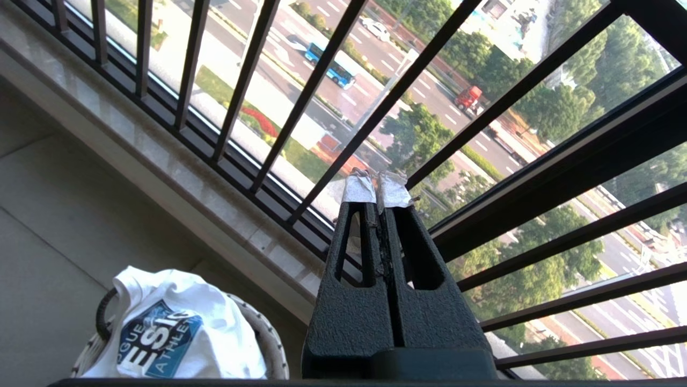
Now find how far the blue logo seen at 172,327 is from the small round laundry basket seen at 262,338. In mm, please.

171

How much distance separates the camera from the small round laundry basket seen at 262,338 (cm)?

66.5

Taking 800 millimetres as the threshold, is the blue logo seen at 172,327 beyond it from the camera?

no

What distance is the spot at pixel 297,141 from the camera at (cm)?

65.9

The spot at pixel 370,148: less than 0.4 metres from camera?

no

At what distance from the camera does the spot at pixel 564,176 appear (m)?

0.506

